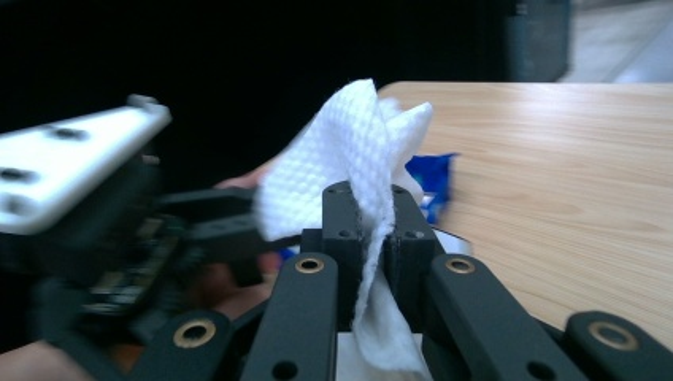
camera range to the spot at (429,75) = 139.1 centimetres
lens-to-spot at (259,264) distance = 18.0 centimetres
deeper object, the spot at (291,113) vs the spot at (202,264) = the spot at (291,113)
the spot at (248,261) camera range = 17.6 centimetres
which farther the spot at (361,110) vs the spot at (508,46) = the spot at (508,46)
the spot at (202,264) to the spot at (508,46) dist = 152.0 centimetres
